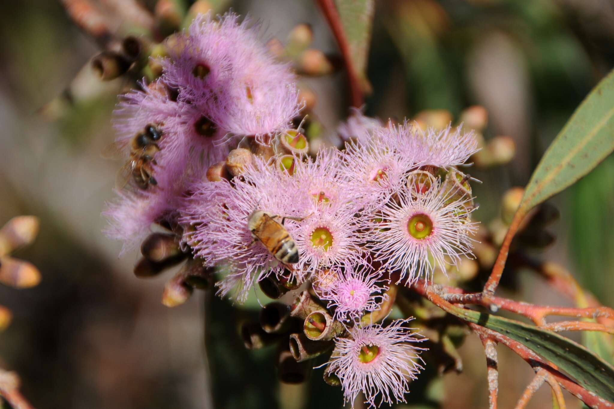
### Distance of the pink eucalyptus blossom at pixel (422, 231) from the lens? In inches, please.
About 6.1 in from the camera.

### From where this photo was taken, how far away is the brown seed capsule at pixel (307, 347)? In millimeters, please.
That's 148 mm.

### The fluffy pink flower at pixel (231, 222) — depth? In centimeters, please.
15.6 cm.

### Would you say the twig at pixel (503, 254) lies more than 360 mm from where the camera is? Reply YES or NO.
NO

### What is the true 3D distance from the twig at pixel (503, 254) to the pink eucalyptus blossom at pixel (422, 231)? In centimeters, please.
Close to 1.6 cm.

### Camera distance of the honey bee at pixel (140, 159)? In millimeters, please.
Depth: 170 mm.

